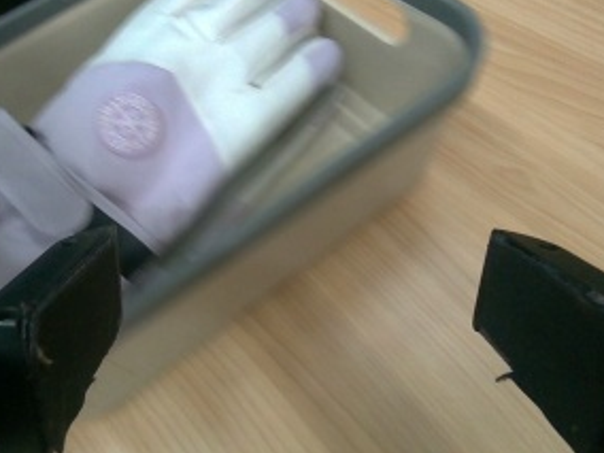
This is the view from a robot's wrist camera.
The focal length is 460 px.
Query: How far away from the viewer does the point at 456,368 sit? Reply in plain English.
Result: Along the camera's viewing axis, the point at 456,368 is 22.0 centimeters out.
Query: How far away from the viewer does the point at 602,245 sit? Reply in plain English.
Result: Along the camera's viewing axis, the point at 602,245 is 24.7 centimeters out.
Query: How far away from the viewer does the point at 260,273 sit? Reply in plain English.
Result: Along the camera's viewing axis, the point at 260,273 is 20.5 centimeters out.
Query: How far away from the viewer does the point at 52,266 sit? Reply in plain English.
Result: Along the camera's viewing axis, the point at 52,266 is 7.2 centimeters out.
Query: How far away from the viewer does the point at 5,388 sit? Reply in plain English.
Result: Along the camera's viewing axis, the point at 5,388 is 5.9 centimeters out.
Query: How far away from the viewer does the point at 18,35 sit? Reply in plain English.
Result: Along the camera's viewing axis, the point at 18,35 is 23.7 centimeters out.
